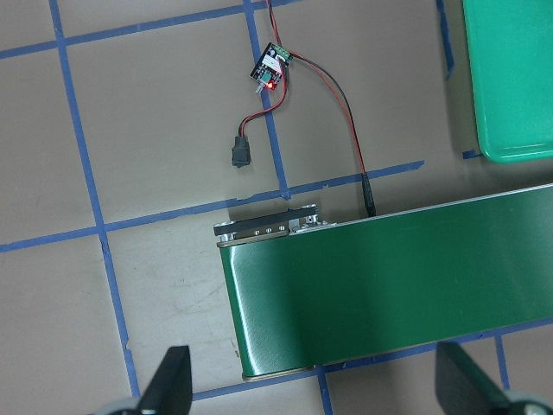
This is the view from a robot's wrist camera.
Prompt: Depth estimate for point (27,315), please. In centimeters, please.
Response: approx. 51.1 cm

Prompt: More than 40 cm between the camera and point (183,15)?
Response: yes

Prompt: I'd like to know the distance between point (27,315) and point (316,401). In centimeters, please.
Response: approx. 39.0 cm

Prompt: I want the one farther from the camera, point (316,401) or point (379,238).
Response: point (316,401)

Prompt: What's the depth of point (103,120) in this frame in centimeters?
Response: approx. 50.6 cm

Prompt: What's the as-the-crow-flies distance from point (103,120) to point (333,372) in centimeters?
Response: approx. 43.8 cm

